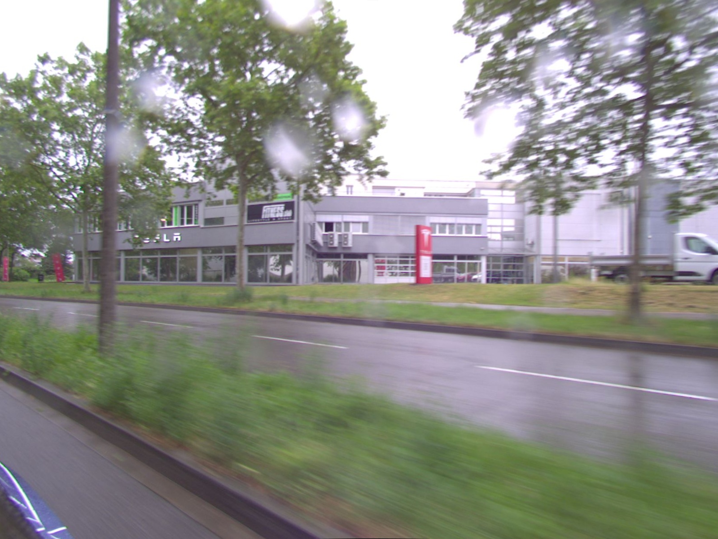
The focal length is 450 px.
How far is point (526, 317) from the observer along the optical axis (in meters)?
11.9

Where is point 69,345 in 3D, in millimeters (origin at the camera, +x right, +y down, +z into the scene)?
(-4885, 1243, 7774)

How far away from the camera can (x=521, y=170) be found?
43.8 ft

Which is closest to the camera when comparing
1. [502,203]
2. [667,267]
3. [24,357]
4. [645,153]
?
[24,357]

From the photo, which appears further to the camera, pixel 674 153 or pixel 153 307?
pixel 153 307

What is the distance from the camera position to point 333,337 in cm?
1055

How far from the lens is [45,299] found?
27628 mm

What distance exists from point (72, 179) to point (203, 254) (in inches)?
461

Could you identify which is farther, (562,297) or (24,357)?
(562,297)

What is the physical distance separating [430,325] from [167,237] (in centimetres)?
3370

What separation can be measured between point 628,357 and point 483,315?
4.10 meters

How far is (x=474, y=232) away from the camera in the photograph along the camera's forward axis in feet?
141

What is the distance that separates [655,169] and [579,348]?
21.4 feet

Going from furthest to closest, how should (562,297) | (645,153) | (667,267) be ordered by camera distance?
(667,267) → (562,297) → (645,153)

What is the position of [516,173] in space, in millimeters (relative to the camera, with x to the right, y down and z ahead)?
(4418, -2628, 12397)

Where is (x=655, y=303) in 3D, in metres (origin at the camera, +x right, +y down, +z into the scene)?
(9.89, 1.10, 14.56)

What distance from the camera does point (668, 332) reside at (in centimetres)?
842

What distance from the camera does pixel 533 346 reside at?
9.29 metres

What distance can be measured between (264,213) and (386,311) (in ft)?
76.2

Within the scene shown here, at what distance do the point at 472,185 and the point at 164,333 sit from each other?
38915 mm

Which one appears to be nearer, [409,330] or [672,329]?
[672,329]

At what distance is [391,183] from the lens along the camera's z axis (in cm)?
4558

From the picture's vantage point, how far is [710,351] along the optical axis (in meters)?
7.36
